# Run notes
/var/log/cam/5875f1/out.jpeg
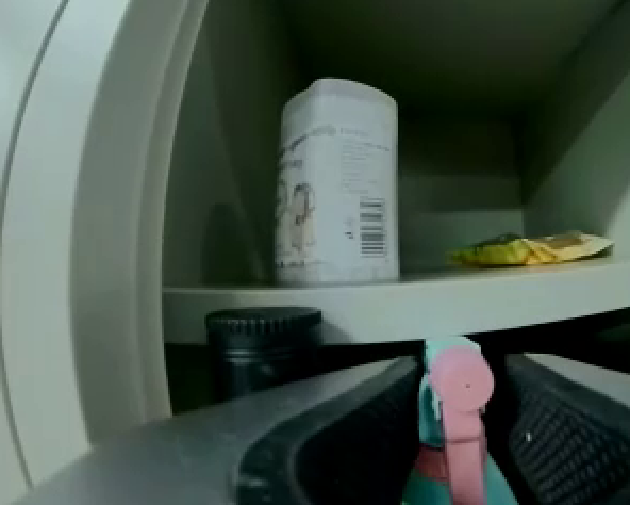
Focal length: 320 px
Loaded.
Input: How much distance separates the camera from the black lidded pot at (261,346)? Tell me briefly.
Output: Close to 3.6 in.
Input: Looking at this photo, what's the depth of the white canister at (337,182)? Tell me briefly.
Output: Depth: 4.7 in.
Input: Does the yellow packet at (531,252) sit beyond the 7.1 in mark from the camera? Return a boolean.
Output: True
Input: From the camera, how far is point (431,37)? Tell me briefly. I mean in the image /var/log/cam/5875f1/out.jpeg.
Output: The depth is 10.6 in.
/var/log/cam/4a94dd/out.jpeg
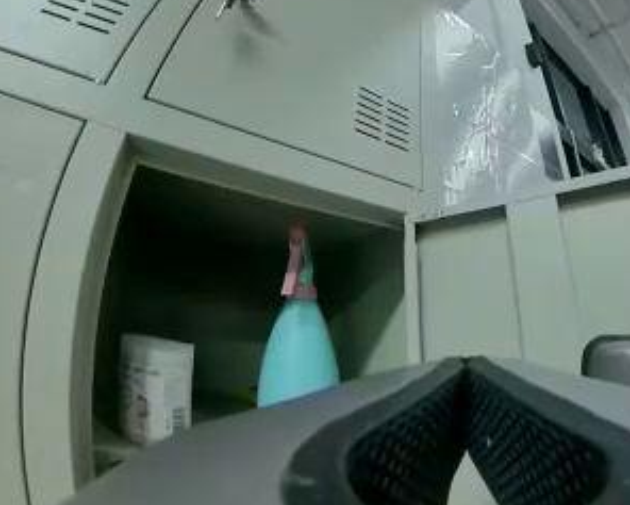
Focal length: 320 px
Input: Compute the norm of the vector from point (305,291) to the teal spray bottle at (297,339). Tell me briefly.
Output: Roughly 2.0 in in a straight line.
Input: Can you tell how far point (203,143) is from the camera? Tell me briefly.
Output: Looks like 9.7 in.
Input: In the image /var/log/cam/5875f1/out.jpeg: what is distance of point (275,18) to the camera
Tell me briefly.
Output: Roughly 9.9 in.
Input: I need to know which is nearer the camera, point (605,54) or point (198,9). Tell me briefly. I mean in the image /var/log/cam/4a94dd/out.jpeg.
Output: Point (198,9) is closer to the camera.
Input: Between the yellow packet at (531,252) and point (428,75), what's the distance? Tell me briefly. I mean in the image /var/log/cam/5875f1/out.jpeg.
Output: Straight line: 10.0 in.
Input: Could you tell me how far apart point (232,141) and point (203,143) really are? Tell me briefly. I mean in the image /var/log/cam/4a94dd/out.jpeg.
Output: Just about 0.9 in.
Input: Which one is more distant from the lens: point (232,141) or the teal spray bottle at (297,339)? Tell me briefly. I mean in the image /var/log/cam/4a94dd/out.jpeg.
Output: The teal spray bottle at (297,339), it's more distant.
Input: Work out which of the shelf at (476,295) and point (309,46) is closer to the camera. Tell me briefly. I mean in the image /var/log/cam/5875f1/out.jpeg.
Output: The shelf at (476,295) is the nearer one.
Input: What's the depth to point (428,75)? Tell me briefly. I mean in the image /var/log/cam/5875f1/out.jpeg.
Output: 13.5 in from the camera.
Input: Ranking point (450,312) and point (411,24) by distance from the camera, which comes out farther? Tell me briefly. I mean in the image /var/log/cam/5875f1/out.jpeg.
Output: Point (411,24), by depth.
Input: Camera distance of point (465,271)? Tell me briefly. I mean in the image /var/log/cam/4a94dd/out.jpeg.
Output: Its depth is about 10.6 in.
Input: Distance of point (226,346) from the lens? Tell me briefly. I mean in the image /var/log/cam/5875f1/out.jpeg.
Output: It's about 3.7 in away.
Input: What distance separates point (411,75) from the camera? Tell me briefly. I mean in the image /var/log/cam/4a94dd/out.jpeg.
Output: Close to 14.0 in.
